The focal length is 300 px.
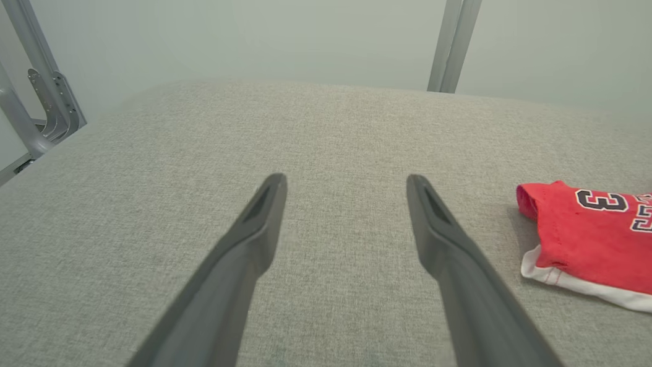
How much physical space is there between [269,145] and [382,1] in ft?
1.651

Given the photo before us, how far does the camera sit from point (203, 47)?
71.5 centimetres

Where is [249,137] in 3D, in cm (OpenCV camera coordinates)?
(-7.8, -4.8, 31.1)

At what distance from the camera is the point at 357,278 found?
194mm

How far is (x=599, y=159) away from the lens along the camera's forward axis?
28.7 cm

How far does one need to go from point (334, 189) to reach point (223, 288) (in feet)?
0.606

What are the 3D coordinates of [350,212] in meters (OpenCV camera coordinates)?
(0.019, 0.022, 0.232)

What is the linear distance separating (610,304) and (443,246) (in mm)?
190

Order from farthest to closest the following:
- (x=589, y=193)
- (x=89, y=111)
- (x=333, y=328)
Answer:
(x=89, y=111) > (x=589, y=193) > (x=333, y=328)

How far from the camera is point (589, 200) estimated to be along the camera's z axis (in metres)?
0.203

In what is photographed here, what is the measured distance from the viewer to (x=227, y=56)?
72.3 cm

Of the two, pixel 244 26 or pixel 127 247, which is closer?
pixel 127 247

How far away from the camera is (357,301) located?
0.603ft

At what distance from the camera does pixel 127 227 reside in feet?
0.734

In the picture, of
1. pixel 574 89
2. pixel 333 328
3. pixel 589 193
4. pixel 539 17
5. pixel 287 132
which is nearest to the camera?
pixel 333 328

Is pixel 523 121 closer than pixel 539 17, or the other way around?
pixel 523 121

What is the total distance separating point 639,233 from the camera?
0.186 m

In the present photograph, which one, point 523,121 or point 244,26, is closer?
point 523,121

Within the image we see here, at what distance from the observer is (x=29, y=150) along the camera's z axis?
72.5cm

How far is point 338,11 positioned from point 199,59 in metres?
0.360

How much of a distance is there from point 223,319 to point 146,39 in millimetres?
857

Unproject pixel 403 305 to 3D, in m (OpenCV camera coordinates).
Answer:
(0.047, 0.072, 0.182)

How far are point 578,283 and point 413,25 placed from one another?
24.37 inches
